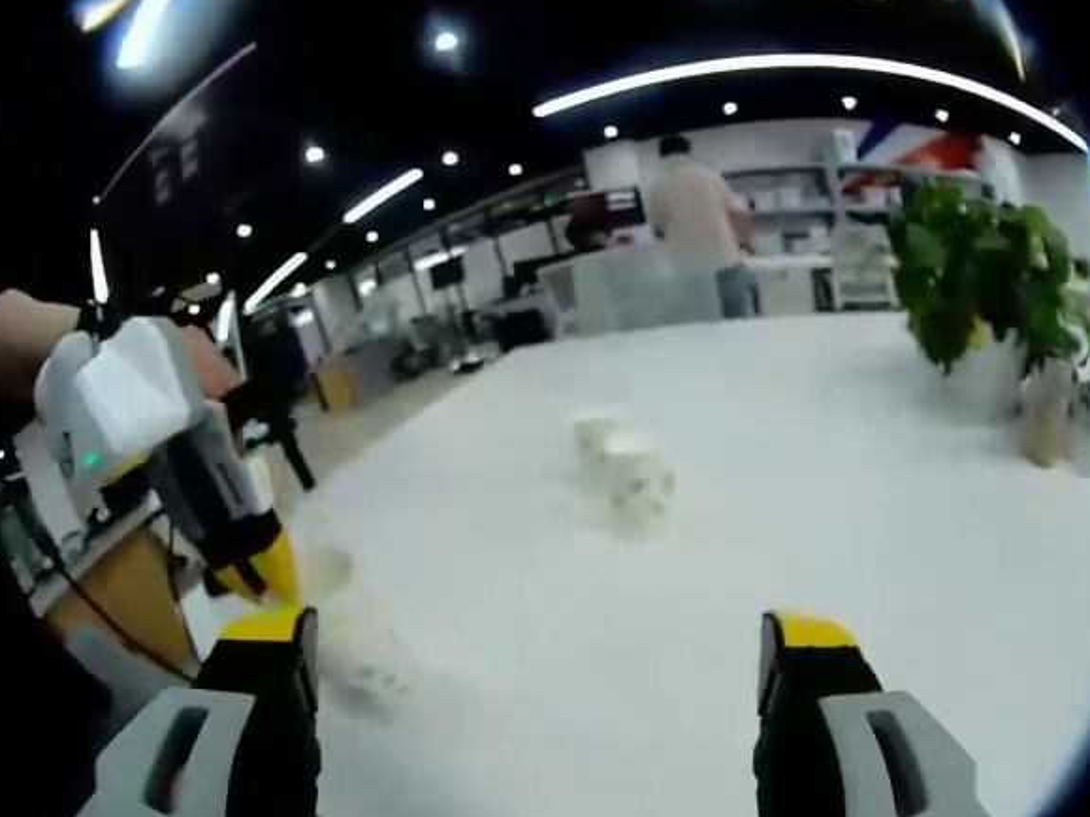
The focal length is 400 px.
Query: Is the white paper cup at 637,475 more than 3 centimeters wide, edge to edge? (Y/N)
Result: Y
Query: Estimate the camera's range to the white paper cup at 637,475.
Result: About 31.2 centimeters
